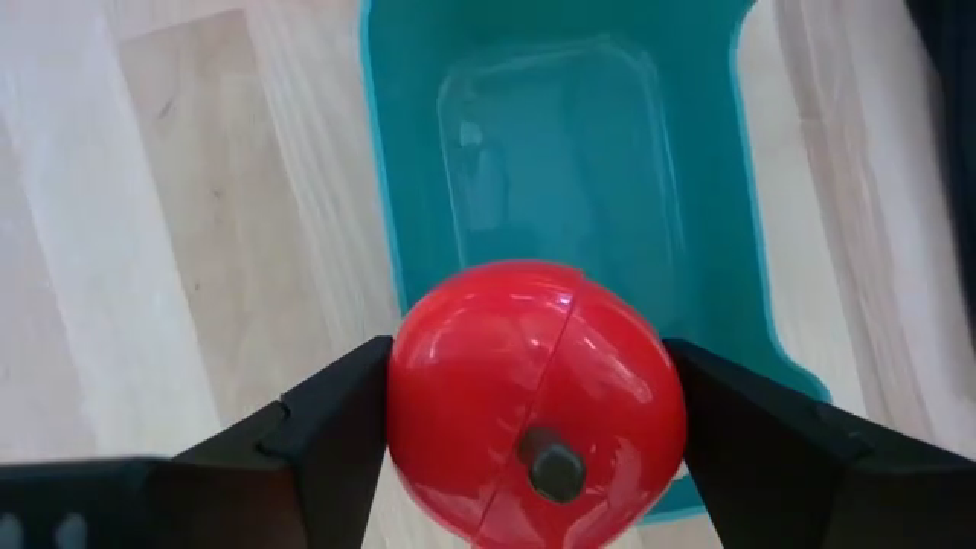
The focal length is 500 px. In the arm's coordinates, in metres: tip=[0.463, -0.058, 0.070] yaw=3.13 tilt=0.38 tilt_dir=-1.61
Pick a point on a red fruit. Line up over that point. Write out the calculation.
Red fruit: at (532, 400)
Spot straight below the gripper: (537, 366)
Offset right in the image ≈ -0.004 m
Offset up in the image ≈ -0.001 m
Image right, in the arm's axes = (cos(yaw), sin(yaw)) = (cos(3.13), sin(3.13)) = (-1.000, 0.012)
Image up, in the arm's axes = (-sin(yaw), cos(yaw)) = (-0.012, -1.000)
Move = offset right * image right + offset up * image up = -0.004 * (-1.000, 0.012) + (-0.001) * (-0.012, -1.000) = (0.004, 0.001) m
New position = tip + move = (0.463, -0.058) + (0.004, 0.001) = (0.467, -0.057) m
Length of the move = sqrt(0.004^2 + 0.001^2) = 0.004 m
Lined up to begin with (within 0.02 m)? 0.004 < 0.02, so yes
